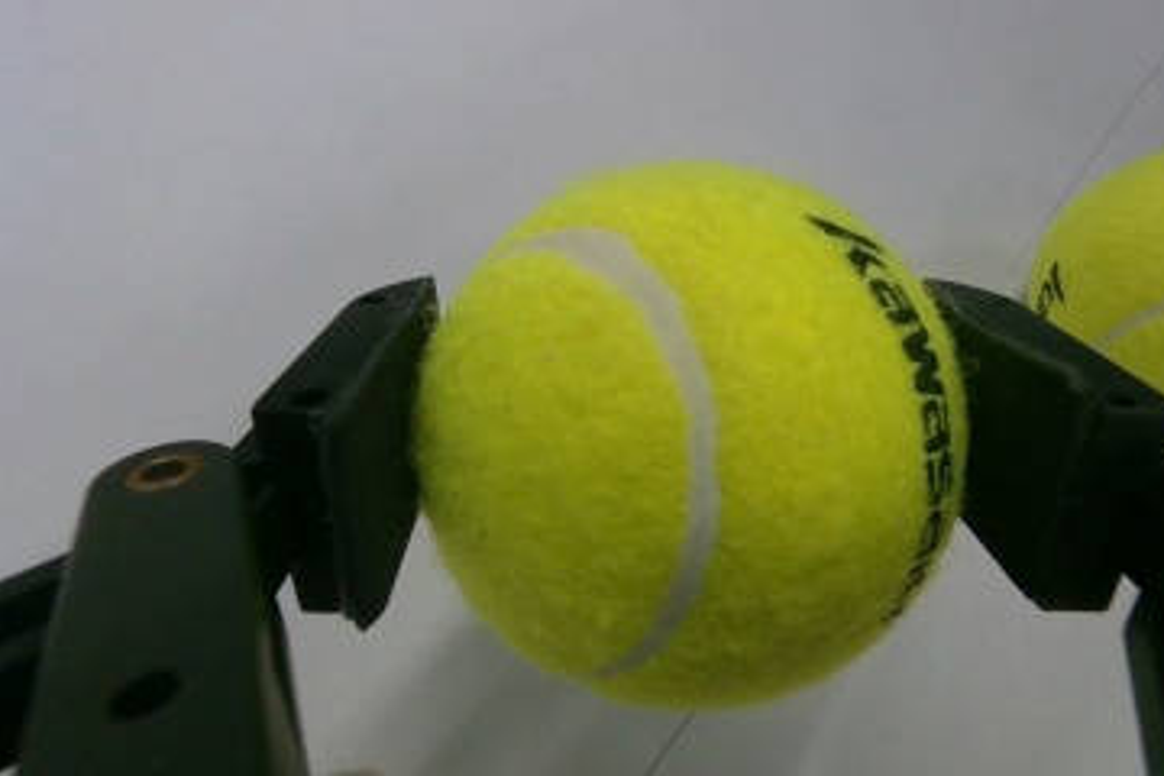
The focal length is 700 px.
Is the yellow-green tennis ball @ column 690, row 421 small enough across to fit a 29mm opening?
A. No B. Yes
A. No
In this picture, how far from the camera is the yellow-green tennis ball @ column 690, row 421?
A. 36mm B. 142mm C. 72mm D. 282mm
C. 72mm
